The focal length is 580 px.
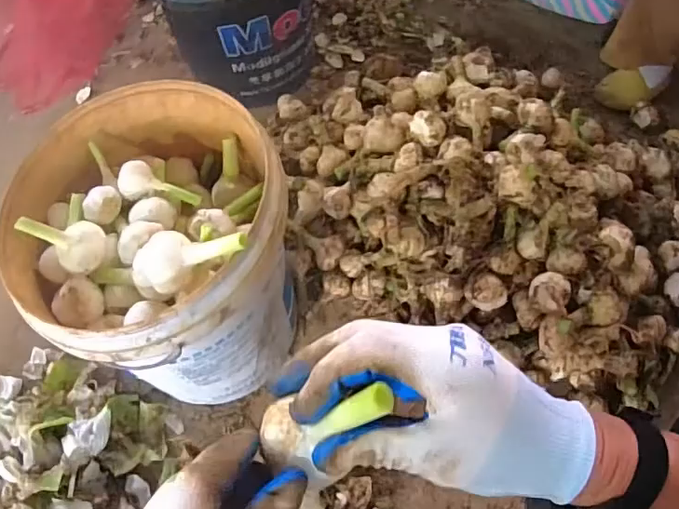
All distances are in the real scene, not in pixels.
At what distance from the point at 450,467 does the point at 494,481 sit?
0.025m

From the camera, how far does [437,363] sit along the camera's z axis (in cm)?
25.2

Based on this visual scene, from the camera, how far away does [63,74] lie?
3.473 feet

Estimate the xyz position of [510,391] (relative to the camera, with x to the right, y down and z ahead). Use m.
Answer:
(0.081, 0.062, 0.258)

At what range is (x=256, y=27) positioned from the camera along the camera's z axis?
3.108 feet

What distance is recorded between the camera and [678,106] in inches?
45.74

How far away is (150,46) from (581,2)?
37.76 inches

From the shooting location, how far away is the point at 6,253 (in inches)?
22.02

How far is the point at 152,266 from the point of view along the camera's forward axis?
53.6 cm

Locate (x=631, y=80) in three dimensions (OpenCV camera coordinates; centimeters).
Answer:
(64.1, -41.5, 113.1)

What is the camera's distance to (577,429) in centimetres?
26.9

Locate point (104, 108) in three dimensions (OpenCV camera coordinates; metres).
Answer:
(-0.287, -0.193, 0.663)

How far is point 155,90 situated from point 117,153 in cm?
11.1

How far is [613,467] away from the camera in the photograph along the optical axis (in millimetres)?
260

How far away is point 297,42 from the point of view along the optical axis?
1056 mm
